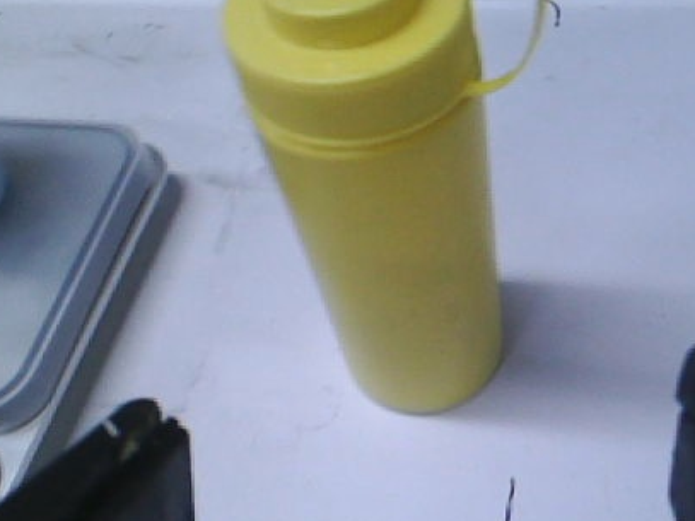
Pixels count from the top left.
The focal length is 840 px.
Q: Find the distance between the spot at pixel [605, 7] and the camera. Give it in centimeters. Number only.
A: 43.1
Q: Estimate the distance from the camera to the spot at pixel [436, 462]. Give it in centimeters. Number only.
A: 30.0
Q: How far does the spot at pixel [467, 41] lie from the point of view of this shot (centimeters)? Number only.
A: 19.5
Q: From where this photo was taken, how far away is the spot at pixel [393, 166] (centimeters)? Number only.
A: 20.3
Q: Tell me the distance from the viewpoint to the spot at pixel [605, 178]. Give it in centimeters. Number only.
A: 36.3
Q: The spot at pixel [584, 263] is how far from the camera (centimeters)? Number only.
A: 33.9
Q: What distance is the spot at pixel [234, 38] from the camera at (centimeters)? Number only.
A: 19.9
